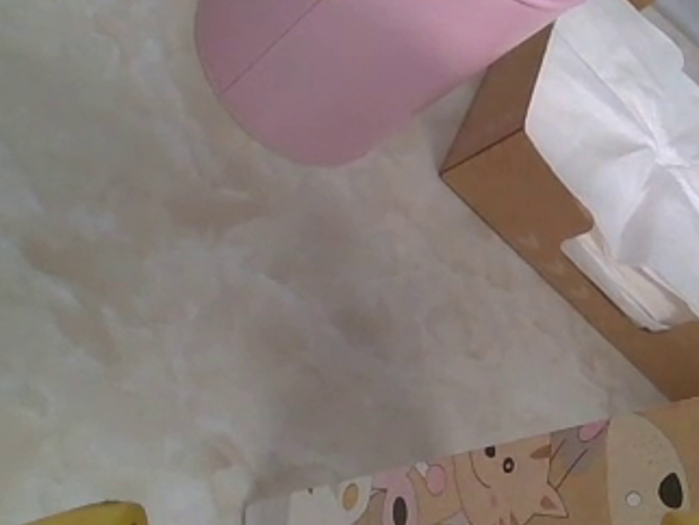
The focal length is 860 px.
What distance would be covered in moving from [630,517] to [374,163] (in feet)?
0.848

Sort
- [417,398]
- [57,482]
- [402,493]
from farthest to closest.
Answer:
[417,398] → [57,482] → [402,493]

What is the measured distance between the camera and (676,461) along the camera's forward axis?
17.2 centimetres

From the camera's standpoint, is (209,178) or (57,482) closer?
(57,482)

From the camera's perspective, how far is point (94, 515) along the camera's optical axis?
8.8 centimetres

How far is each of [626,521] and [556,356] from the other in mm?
272

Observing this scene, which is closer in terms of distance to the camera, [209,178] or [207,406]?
[207,406]

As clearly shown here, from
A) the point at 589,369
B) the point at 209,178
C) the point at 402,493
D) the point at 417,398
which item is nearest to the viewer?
the point at 402,493

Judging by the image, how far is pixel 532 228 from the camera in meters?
0.431

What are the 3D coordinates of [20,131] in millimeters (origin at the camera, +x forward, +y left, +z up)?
(311, 117, 47)

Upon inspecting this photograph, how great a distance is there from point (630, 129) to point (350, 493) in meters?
0.302

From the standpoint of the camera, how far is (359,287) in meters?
0.381

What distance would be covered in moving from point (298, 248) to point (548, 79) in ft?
0.575

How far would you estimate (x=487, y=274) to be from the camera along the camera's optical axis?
17.06 inches

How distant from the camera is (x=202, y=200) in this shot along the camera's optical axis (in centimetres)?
34.7

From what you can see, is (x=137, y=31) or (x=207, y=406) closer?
(x=207, y=406)

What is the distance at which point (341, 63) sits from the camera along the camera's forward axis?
32.6cm

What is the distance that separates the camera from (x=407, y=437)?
37.0 cm

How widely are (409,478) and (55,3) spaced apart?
0.230 meters

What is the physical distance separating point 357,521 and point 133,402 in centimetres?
9.5

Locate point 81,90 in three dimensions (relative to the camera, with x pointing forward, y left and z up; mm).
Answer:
(331, 102, 66)

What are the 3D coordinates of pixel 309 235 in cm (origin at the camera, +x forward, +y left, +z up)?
(37.4, 1.7, 1.2)

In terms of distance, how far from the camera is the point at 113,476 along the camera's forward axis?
29.2cm
